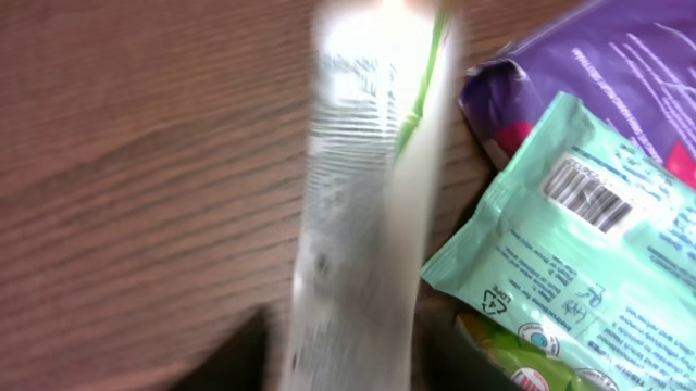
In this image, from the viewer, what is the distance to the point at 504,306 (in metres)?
0.128

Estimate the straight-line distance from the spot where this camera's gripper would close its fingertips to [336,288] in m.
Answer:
0.080

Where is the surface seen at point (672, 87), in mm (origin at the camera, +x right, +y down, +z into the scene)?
(110, -36, 117)

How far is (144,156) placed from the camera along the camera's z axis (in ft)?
0.615

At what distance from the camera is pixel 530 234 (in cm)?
12.2

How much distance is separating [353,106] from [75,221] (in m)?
0.159

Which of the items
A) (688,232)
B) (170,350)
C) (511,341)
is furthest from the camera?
(170,350)

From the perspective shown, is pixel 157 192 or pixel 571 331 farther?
pixel 157 192

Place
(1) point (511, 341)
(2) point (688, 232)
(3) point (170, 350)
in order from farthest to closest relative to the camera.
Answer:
(3) point (170, 350)
(1) point (511, 341)
(2) point (688, 232)

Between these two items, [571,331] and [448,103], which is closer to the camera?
[571,331]

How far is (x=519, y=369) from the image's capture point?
5.01 inches

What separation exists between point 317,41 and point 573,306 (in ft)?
0.555

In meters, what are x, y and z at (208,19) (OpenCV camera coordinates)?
(-0.076, -0.098, 0.195)

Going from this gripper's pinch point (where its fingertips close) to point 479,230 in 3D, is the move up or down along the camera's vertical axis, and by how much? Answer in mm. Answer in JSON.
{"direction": "up", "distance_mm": 20}

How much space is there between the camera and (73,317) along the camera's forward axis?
0.179 meters

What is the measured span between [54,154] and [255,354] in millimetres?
190

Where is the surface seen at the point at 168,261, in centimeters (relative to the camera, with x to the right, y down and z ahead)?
(-9.1, 3.5, 18.1)

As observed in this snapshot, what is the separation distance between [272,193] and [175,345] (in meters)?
0.090

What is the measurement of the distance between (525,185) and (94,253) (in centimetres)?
20.6

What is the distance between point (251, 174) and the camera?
184mm

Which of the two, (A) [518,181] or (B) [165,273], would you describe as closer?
(A) [518,181]

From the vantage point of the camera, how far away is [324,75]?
0.190 metres

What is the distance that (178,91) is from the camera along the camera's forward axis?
191mm

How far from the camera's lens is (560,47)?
0.126 meters

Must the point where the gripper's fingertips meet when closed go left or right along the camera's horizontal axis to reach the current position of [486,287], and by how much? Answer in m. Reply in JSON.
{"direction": "right", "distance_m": 0.053}

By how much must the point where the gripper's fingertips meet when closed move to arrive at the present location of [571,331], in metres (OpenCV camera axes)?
(0.075, 0.011, 0.020)

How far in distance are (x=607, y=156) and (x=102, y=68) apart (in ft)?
0.787
